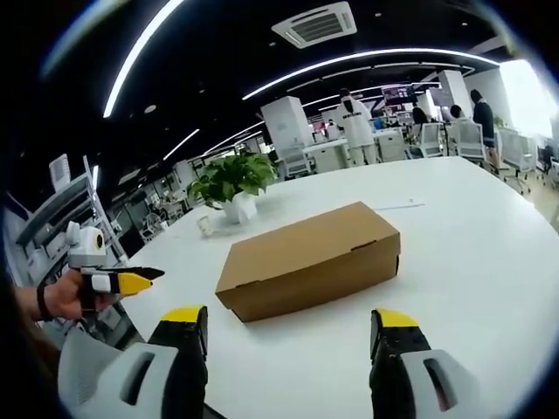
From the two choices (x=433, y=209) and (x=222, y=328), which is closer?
(x=222, y=328)

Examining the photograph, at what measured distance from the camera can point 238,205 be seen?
75.8 cm

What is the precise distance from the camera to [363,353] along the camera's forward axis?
182mm

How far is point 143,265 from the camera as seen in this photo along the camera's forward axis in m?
0.79

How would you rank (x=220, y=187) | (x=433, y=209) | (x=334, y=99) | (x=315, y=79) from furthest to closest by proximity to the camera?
1. (x=334, y=99)
2. (x=315, y=79)
3. (x=220, y=187)
4. (x=433, y=209)

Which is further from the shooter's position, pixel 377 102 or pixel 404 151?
pixel 377 102

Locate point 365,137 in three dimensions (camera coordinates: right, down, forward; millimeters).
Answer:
(1122, -1295, 2327)

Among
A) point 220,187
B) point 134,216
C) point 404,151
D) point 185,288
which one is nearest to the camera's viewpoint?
point 185,288

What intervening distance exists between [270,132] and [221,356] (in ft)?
19.68

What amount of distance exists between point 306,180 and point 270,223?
544 mm

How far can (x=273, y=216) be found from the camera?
741 millimetres

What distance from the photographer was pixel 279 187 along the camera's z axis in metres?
1.19

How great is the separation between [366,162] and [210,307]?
9.604 feet

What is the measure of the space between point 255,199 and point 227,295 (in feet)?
2.93

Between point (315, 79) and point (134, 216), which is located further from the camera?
point (134, 216)

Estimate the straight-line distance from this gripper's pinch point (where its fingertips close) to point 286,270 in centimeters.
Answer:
13.0

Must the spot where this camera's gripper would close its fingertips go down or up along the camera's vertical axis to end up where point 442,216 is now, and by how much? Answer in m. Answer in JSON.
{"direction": "up", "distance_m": 0.077}

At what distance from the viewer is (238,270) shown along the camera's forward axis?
0.30m

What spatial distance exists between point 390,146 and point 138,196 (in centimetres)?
687.8

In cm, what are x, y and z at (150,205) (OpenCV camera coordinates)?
(-454.9, -66.0, 480.7)

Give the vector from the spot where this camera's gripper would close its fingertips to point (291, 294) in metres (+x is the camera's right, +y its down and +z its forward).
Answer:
(-0.008, 0.050, 0.142)

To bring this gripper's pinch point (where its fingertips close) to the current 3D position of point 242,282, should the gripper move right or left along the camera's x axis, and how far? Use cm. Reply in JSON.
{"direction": "left", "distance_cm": 8.2}

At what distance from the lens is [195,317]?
8.6 centimetres

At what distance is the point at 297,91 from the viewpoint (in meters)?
4.50

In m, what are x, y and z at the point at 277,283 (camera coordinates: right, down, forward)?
(-0.017, 0.083, 0.258)

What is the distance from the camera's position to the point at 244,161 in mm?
722

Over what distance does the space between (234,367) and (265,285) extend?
0.484 feet
